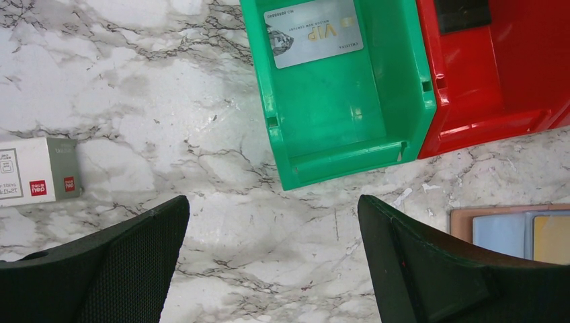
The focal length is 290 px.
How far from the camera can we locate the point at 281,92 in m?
0.28

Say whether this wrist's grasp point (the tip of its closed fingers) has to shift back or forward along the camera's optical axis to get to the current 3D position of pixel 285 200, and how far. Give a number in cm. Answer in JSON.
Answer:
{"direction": "forward", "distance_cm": 13.5}

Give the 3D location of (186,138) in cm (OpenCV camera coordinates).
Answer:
(-9.7, -2.5, 27.9)

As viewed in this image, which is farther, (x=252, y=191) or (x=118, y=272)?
(x=252, y=191)

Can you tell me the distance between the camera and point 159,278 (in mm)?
113

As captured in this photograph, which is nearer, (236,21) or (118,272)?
(118,272)

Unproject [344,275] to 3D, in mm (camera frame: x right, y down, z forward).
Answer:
(57, 110, 290)

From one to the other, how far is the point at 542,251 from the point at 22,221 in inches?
20.01

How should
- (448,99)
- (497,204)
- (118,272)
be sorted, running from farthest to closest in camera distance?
(497,204) → (448,99) → (118,272)

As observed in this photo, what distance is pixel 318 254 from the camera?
0.29m

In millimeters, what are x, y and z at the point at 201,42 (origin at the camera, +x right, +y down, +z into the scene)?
(-81, -117, 275)

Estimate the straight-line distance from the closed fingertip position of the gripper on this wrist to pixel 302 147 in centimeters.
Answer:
13.8

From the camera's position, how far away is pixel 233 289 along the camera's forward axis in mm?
288

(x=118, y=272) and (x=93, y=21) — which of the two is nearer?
(x=118, y=272)

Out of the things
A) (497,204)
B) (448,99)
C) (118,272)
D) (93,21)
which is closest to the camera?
(118,272)

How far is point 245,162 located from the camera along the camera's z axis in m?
0.28

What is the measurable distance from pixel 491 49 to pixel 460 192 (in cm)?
14.3

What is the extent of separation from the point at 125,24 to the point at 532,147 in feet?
1.36

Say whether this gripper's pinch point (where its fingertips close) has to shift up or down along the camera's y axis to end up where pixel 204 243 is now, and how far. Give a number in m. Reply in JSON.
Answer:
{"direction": "down", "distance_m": 0.058}

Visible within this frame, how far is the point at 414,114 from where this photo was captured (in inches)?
8.46

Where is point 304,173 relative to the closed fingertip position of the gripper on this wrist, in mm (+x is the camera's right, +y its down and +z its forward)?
(21, -11, 88)

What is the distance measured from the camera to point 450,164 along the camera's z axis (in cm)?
28.8

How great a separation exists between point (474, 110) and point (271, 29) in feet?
0.70

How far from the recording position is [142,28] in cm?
27.2

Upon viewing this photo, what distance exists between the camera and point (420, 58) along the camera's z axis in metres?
0.20

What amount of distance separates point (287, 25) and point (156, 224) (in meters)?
0.23

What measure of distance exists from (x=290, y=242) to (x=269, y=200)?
0.154 feet
